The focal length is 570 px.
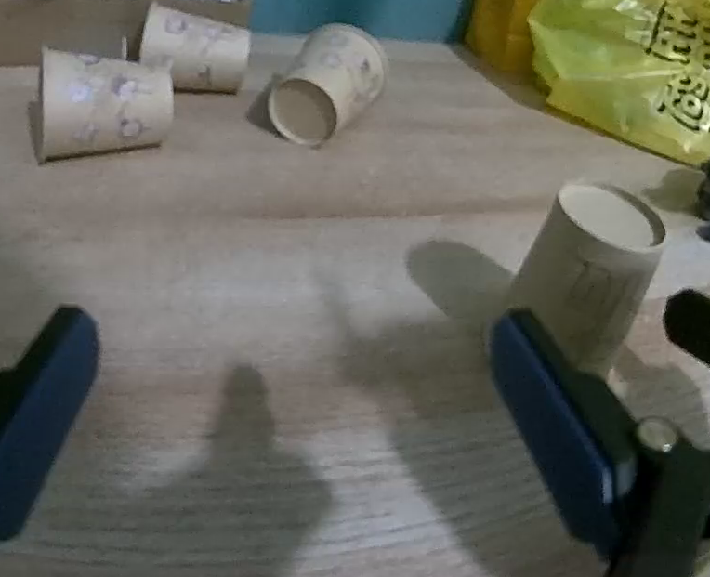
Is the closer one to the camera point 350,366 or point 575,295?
point 575,295

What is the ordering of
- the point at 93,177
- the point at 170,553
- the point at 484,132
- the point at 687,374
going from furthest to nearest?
the point at 484,132 > the point at 93,177 > the point at 687,374 > the point at 170,553

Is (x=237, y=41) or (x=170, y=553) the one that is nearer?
(x=170, y=553)

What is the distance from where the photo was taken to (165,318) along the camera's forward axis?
0.814ft

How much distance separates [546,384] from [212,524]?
0.441 ft

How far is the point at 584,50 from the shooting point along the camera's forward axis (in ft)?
1.56

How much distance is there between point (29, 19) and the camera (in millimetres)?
385

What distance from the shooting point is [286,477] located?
202 mm

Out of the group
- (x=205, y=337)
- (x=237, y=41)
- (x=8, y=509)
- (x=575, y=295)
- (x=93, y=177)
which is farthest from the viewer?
(x=237, y=41)

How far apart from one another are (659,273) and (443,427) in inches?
7.95

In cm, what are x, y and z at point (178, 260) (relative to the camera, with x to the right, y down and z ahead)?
(-8.8, -1.3, 27.8)

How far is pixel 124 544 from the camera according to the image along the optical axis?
167 mm

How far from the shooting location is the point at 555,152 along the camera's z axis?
1.470 feet

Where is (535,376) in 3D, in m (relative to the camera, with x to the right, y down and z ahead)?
(0.033, 0.017, 0.100)

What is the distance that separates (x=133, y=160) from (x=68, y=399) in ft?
0.91

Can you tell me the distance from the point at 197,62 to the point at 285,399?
0.29 m

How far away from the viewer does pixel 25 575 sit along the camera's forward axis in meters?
0.15

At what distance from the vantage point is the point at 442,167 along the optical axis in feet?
1.30

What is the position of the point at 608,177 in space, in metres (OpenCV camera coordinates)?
(0.208, -0.081, 0.426)

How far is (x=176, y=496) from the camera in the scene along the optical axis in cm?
18.6

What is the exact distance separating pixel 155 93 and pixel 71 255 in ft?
0.40

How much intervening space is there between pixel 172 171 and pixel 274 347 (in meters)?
0.15
